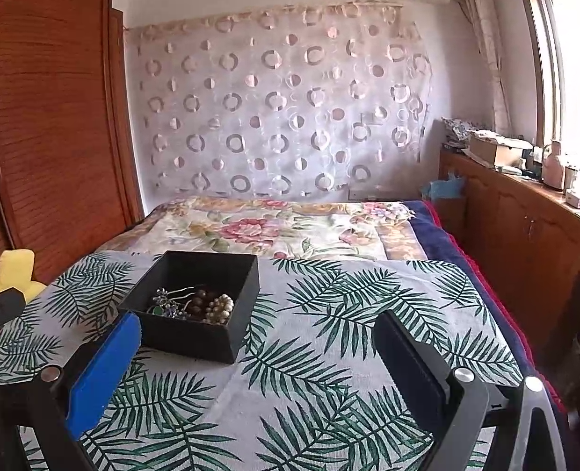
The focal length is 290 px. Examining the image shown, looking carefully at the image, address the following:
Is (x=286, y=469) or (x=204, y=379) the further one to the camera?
(x=204, y=379)

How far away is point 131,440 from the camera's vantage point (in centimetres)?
17.3

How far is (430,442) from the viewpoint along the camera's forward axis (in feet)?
0.56

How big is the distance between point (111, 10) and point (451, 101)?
2.35 m

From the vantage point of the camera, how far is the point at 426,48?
167.6cm

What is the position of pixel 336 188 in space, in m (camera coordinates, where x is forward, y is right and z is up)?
(2.201, 0.364, 0.365)

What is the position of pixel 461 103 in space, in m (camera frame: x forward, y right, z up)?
(1.822, 1.400, 1.024)

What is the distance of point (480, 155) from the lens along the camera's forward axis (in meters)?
1.48

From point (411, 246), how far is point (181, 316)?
98.5cm

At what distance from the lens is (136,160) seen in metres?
2.16

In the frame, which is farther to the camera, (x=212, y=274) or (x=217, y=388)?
(x=212, y=274)

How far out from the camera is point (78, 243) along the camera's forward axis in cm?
97.2

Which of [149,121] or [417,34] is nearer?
[417,34]

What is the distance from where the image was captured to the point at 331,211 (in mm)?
1435

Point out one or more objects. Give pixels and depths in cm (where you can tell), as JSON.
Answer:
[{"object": "pearl necklace", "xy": [220, 307]}, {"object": "black open box", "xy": [191, 336], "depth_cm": 25.4}, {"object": "yellow plush toy", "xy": [10, 275], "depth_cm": 43.2}, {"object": "palm-leaf cloth", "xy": [305, 394], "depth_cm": 23.3}, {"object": "wooden wardrobe", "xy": [1, 115]}, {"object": "silvery hair ornament", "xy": [167, 303], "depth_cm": 30.8}]

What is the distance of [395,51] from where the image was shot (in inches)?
67.34

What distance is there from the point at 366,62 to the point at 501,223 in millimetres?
1410

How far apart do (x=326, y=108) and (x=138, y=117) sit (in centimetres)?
152.4
